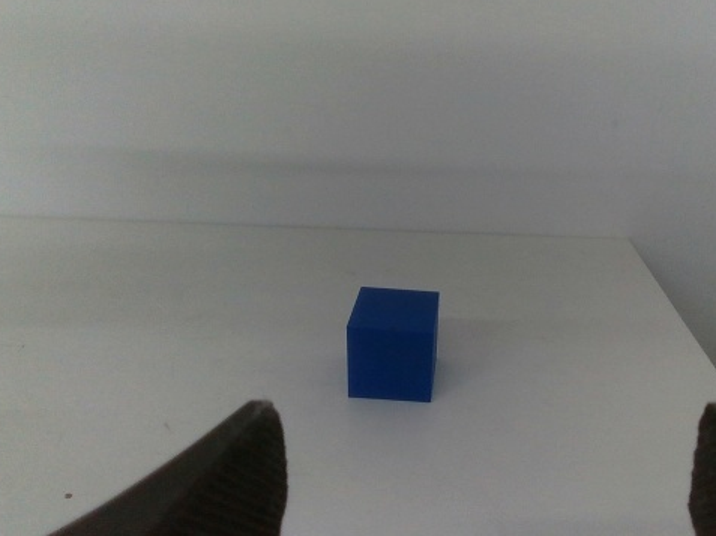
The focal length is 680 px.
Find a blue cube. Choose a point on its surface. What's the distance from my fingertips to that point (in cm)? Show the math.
Where the fingertips would meet: at (495, 445), depth ≈ 11.9 cm
Blue cube: at (392, 325), depth ≈ 39.7 cm
Ahead = object depth - fingertip depth = 39.7 - 11.9 = 27.8 cm
Right of the fingertips ≈ -4.5 cm
Down from the fingertips ≈ 0.4 cm
Straight-line distance = sqrt(ahead^2 + right^2 + down^2) = sqrt(27.8^2 + (-4.5)^2 + 0.4^2) = 28.2 cm
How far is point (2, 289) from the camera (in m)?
0.501
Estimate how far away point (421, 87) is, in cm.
60.9
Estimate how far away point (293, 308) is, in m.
0.507
